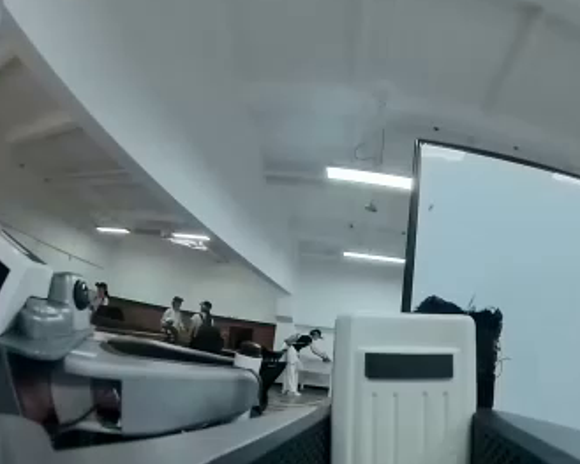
**Point to the ribbed white block, then give the depth in feet. Answer in JSON.**
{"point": [402, 450], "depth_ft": 0.2}

